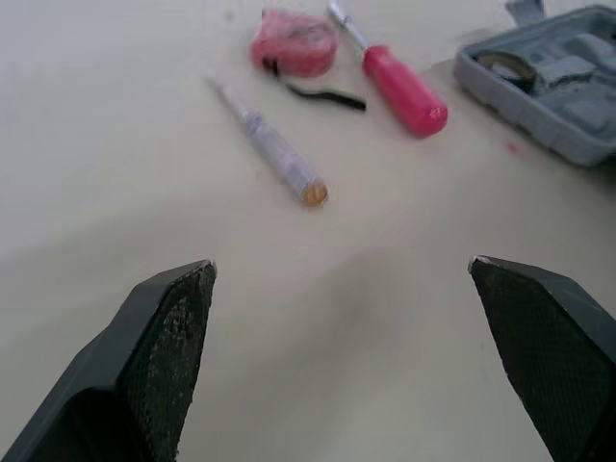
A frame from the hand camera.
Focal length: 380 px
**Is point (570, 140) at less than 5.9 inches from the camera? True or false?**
false

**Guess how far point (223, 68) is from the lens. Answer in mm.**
About 239 millimeters.

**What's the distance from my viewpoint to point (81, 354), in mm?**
I'd estimate 61 millimeters.

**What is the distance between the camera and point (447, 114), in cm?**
About 21.3 centimeters from the camera.

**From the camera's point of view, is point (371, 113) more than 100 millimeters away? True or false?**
true

